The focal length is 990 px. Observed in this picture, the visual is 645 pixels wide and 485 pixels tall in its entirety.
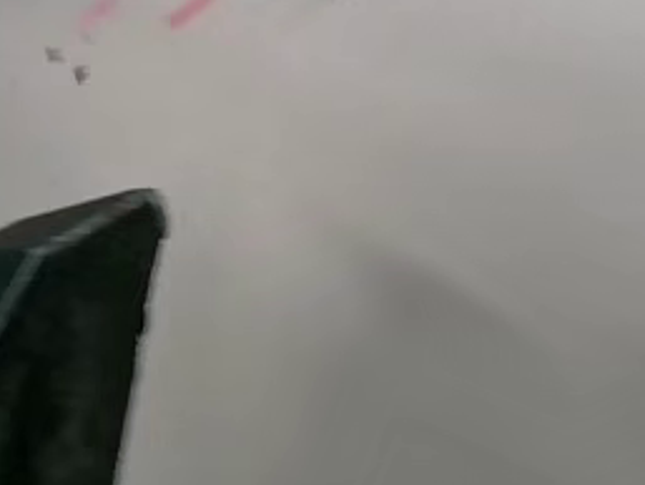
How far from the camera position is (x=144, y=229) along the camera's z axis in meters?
0.10

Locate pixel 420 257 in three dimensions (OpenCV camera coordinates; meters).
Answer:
(0.014, 0.002, 0.140)

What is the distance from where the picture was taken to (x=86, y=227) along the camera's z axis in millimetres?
83

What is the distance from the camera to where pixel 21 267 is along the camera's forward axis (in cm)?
7.3

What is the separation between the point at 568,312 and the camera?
0.13m

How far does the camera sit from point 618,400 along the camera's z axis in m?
0.12

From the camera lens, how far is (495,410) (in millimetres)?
123

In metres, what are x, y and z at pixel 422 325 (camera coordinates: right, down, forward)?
(0.014, 0.011, 0.133)

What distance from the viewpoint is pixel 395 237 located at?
14.3 cm

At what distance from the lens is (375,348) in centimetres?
13.1

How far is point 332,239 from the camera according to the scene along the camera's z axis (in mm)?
145

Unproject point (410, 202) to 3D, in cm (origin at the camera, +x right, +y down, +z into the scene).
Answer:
(1.3, -0.6, 14.7)
